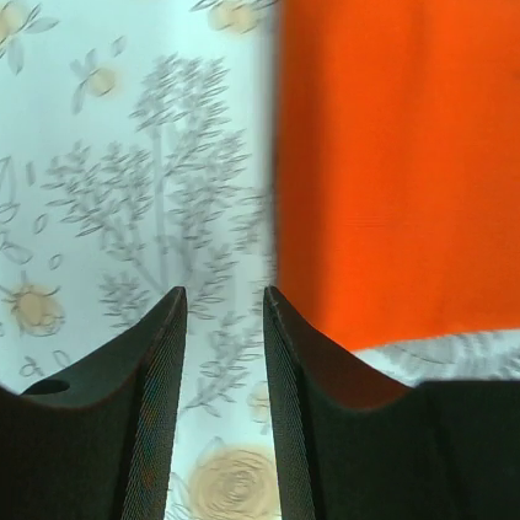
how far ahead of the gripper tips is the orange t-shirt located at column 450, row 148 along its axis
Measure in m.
about 0.067 meters
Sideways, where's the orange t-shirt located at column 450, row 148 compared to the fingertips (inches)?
3.5 inches right
